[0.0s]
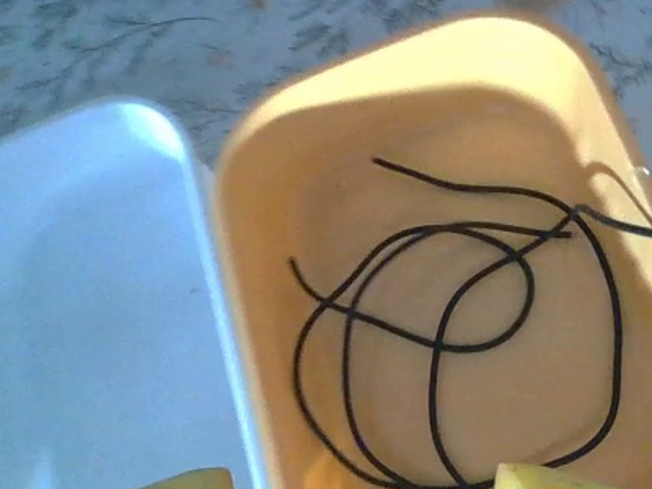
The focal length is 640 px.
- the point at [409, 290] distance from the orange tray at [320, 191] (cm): 6.8
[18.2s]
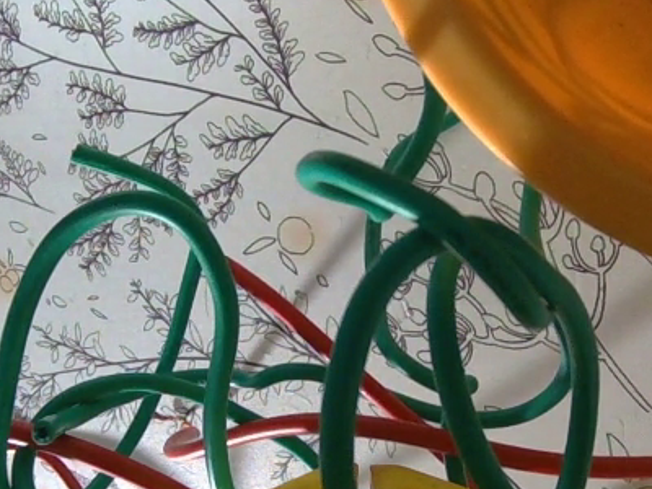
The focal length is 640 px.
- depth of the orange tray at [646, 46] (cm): 10.2
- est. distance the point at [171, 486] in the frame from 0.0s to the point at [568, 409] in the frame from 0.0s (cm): 22.2
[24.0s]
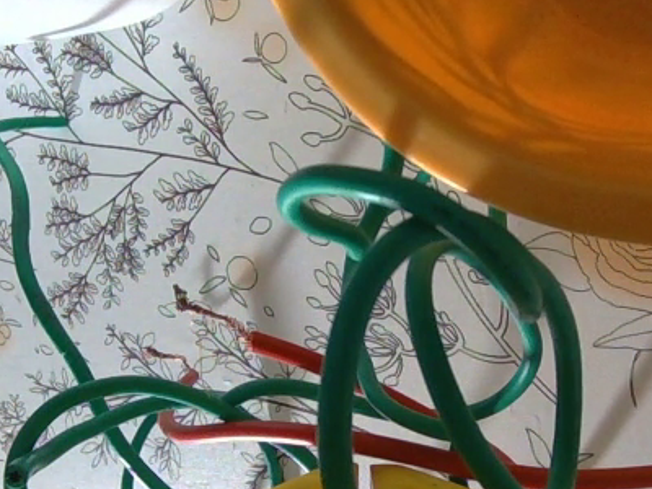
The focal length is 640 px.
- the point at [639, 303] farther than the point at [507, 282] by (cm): 5.8
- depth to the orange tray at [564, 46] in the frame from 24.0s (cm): 11.5
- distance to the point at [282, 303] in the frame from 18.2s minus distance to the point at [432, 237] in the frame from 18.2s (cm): 8.8
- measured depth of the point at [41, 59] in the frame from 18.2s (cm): 16.5
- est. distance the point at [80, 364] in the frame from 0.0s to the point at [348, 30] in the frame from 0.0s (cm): 23.0
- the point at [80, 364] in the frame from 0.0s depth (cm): 34.1
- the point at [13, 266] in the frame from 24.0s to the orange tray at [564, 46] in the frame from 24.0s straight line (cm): 16.6
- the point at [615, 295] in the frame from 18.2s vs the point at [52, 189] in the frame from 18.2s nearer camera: point at [615, 295] in the frame from 18.2s
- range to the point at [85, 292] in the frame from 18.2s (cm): 17.4
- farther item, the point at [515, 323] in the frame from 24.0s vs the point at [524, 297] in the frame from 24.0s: point at [515, 323] in the frame from 24.0s
